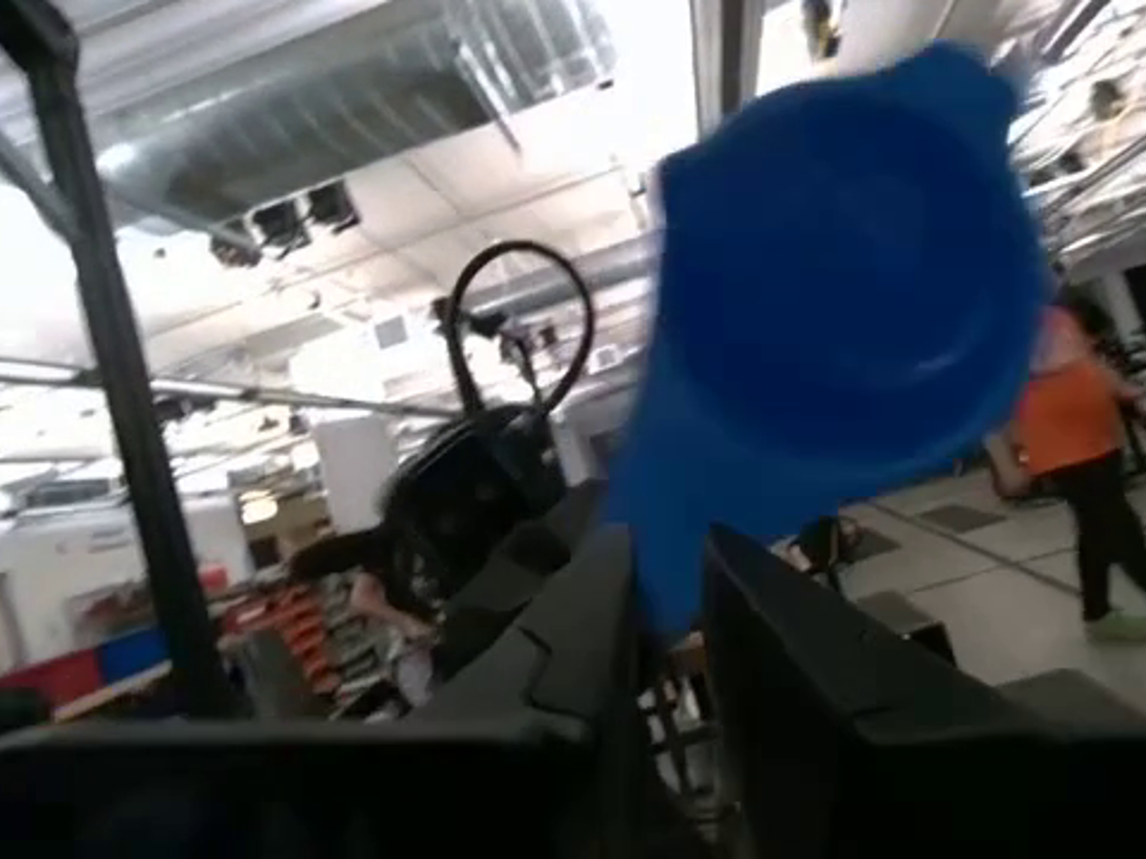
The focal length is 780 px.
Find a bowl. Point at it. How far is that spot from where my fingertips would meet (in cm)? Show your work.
Where the fingertips would meet: pixel (679, 558), depth ≈ 10.9 cm
Bowl: pixel (836, 285), depth ≈ 13.7 cm
Ahead = object depth - fingertip depth = 13.7 - 10.9 = 2.8 cm
Right of the fingertips ≈ 3.0 cm
Down from the fingertips ≈ -4.3 cm
Total distance = sqrt(ahead^2 + right^2 + down^2) = sqrt(2.8^2 + 3.0^2 + (-4.3)^2) = 5.9 cm
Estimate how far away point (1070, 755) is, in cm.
3.6
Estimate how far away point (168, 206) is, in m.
2.78
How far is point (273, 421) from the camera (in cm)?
516.3
